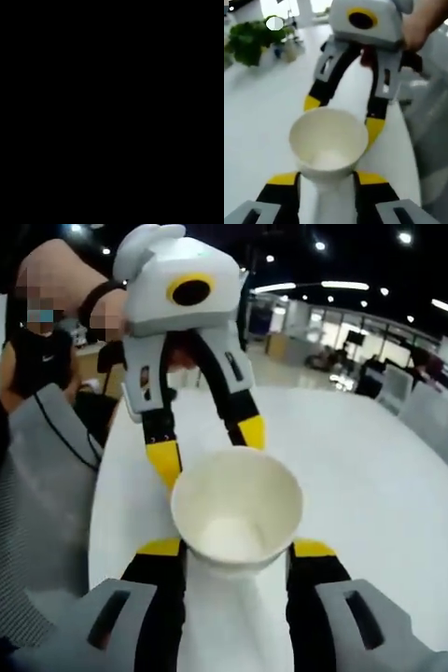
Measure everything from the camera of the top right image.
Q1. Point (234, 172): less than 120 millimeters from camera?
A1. no

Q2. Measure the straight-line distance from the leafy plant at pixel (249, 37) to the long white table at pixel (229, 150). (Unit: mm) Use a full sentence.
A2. The vector from the leafy plant at pixel (249, 37) to the long white table at pixel (229, 150) has a length of 461 millimeters.

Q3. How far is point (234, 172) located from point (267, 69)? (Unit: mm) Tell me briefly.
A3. Going straight from point (234, 172) to point (267, 69) covers 547 millimeters.

